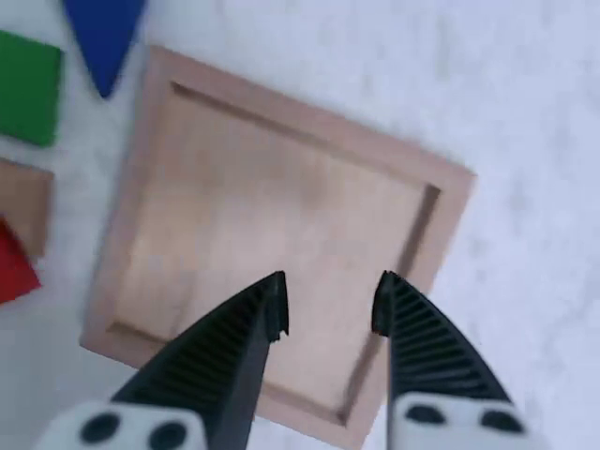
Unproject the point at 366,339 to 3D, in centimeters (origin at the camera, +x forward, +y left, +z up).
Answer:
(17.1, -2.2, -4.6)

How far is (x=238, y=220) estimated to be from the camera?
0.530 feet

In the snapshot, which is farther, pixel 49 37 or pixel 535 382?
pixel 535 382

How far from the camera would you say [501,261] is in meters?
0.17

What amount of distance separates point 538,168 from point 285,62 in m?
0.10

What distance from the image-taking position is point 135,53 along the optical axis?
0.15 m

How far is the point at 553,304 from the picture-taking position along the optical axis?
0.557ft

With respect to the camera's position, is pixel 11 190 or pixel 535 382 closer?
pixel 11 190

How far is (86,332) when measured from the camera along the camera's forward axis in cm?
16.9

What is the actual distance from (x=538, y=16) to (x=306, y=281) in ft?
0.42

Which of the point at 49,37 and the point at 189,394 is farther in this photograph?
the point at 49,37

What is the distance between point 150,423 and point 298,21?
0.13 meters

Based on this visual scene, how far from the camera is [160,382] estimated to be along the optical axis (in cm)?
8.6

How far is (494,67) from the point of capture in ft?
0.50

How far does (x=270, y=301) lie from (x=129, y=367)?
0.09 meters

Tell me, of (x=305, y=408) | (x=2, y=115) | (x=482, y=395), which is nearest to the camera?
(x=482, y=395)

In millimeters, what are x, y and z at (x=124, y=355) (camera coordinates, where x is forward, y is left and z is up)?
(171, 75, -52)

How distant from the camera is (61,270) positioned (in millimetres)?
165

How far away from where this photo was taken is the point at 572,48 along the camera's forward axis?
151 millimetres

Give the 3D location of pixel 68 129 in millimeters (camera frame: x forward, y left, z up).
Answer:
(155, 88, 35)

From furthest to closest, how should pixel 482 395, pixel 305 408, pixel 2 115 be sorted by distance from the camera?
pixel 305 408, pixel 2 115, pixel 482 395

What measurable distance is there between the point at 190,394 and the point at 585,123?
6.34 inches

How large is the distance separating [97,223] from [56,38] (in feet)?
0.22
